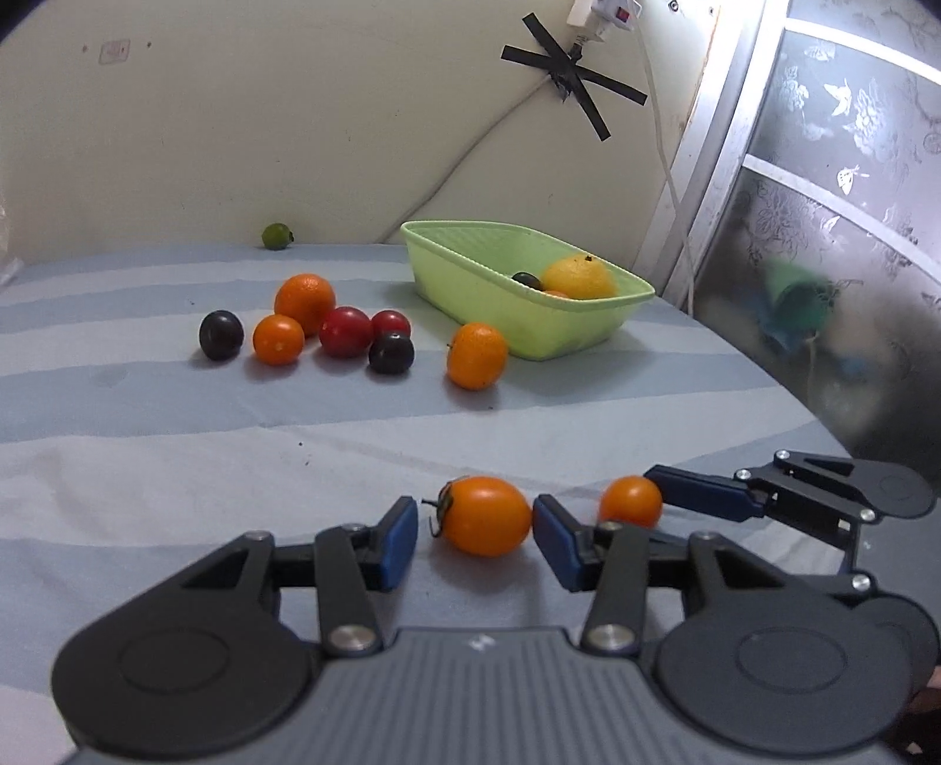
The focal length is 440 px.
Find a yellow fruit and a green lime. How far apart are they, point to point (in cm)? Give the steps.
Yellow fruit: pixel (583, 277), depth ≈ 31.6 cm
Green lime: pixel (276, 237), depth ≈ 38.4 cm
Gap across the image ≈ 29.2 cm
Depth gap = 38.4 - 31.6 = 6.8 cm
Distance = √(gap across the image² + depth gap²) = √(29.2² + 6.8²) = 30.0 cm
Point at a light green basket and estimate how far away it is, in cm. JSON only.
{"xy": [465, 264], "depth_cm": 27.3}
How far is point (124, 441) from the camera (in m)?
0.149
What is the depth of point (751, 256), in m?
0.540
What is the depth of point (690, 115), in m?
0.515
